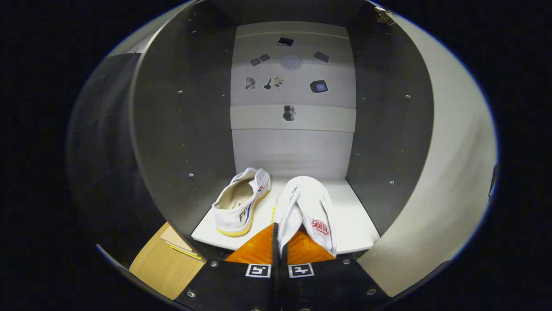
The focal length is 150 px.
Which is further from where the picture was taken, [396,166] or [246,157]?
[246,157]

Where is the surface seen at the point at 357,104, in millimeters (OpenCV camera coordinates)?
(222, -163, 347)

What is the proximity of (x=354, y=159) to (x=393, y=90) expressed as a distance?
0.25m

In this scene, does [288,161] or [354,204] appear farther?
[288,161]

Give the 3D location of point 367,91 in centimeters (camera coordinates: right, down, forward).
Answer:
(21.4, -17.6, 27.3)

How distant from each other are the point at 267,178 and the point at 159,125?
287 mm

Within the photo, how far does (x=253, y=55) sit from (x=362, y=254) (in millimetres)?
631

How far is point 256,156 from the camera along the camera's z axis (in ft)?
1.49

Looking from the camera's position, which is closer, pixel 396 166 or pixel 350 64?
pixel 396 166

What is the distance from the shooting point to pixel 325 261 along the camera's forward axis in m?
0.06

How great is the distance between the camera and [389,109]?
194 millimetres

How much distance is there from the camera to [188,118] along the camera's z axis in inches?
9.00

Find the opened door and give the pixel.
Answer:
[456,175]

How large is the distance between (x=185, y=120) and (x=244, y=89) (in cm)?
23.4

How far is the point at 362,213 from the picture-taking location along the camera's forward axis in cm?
26.3

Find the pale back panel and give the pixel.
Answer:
(292,147)

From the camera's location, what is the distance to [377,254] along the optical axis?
0.14 meters

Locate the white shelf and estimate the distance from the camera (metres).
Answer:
(356, 229), 0.220 metres

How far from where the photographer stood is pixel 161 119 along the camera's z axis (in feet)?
0.54

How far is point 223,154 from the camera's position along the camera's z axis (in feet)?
1.25
